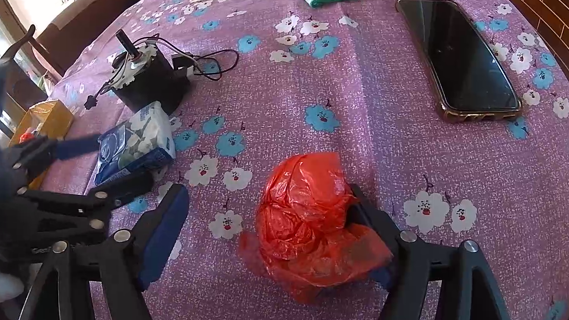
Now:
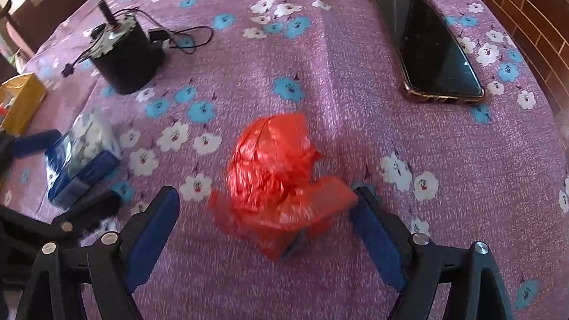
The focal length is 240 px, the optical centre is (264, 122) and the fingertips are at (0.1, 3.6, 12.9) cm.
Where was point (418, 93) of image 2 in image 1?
[455, 113]
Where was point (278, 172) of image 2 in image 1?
[309, 219]
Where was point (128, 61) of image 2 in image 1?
[152, 90]
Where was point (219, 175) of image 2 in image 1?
[249, 213]
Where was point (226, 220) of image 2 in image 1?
[256, 263]
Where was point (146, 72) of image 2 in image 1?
[172, 100]
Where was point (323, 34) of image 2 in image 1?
[354, 55]
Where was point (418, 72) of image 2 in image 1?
[454, 89]
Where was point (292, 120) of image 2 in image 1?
[325, 161]
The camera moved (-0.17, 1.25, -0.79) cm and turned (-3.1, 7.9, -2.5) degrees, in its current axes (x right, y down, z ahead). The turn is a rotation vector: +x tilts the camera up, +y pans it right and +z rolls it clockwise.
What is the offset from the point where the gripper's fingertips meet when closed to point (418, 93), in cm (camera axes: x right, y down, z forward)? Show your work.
Same point in image 1: (455, 113)
Lens distortion: too large to triangulate
Depth by eye: about 14.0 cm
Right of the camera: about 10.6 cm
Down from the camera: about -2.0 cm
From the fingertips = (right, down, depth) - fingertips = (10.6, -2.0, 14.0) - (0.1, 3.6, 12.9) = (10.5, -5.6, 1.1) cm
Between the fingers? no
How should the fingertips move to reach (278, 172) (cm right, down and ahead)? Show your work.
Same point in image 1: (309, 219)
Lens distortion: too large to triangulate
Depth by eye: about 9.6 cm
Right of the camera = (x - centre x) * depth / focal length = (278 - 264) * 9.6 / 240 = 0.6 cm
Down from the camera = (y - centre y) * depth / focal length = (172 - 122) * 9.6 / 240 = 2.0 cm
From the fingertips = (right, down, depth) - fingertips = (0.6, 2.0, 9.6) - (0.1, 3.6, 12.9) = (0.5, -1.6, -3.3) cm
Between the fingers? no
